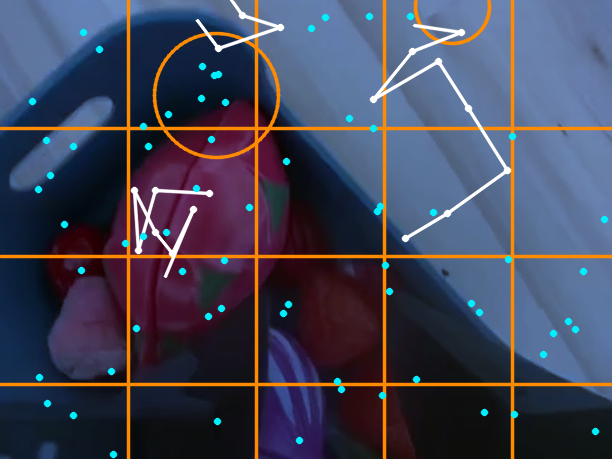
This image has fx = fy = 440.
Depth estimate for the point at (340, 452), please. 12.4 centimetres.
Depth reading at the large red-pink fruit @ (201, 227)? 10.9 centimetres.
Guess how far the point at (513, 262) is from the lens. 16.1 centimetres.
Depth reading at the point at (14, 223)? 11.8 centimetres.
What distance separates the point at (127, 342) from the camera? 12.0 centimetres.
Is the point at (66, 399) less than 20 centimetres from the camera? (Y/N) Y.
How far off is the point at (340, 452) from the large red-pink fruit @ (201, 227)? 7.5 centimetres.
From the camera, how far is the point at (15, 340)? 11.5 centimetres.
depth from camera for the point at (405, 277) 13.2 centimetres.
